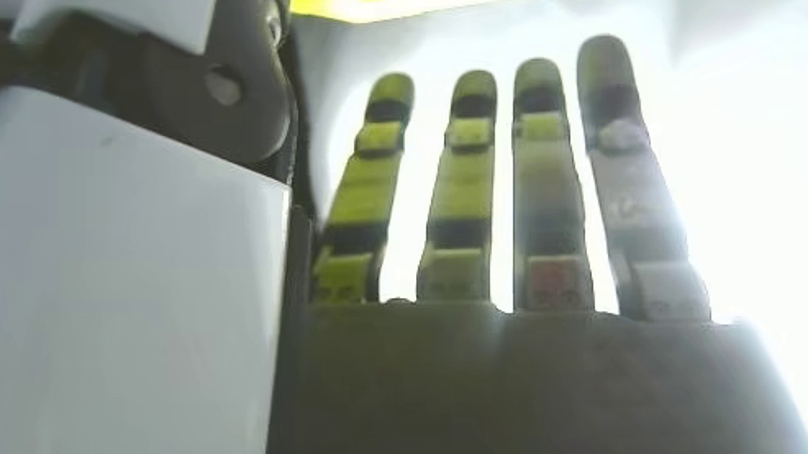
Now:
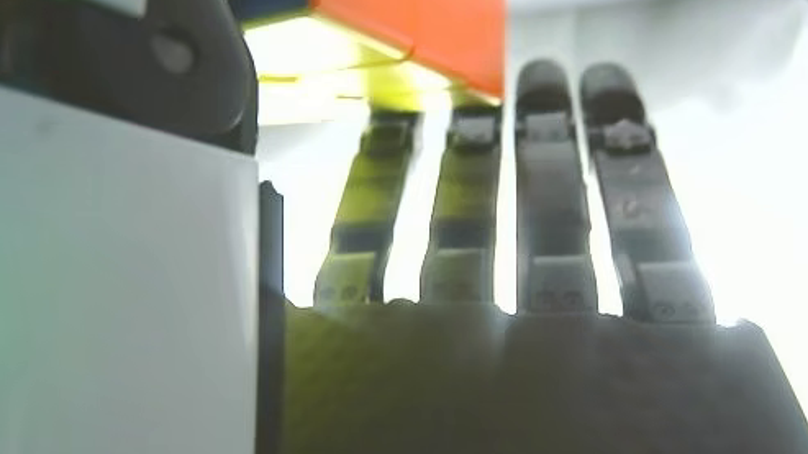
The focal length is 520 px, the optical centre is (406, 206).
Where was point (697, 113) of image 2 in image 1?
out of view
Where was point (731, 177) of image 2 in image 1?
out of view
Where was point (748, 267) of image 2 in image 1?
out of view
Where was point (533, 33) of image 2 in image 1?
out of view
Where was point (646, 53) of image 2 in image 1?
out of view
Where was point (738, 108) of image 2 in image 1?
out of view
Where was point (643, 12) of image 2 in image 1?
out of view
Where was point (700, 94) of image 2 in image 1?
out of view
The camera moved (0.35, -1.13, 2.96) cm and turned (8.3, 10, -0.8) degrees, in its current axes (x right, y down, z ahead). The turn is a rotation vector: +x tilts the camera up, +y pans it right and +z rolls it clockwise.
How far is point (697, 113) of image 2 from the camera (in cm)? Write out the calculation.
Match in image 1: out of view, so can't triangulate
Depth ≈ 33.1 cm
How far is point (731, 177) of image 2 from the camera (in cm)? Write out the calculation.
Match in image 1: out of view, so can't triangulate
Depth ≈ 32.3 cm
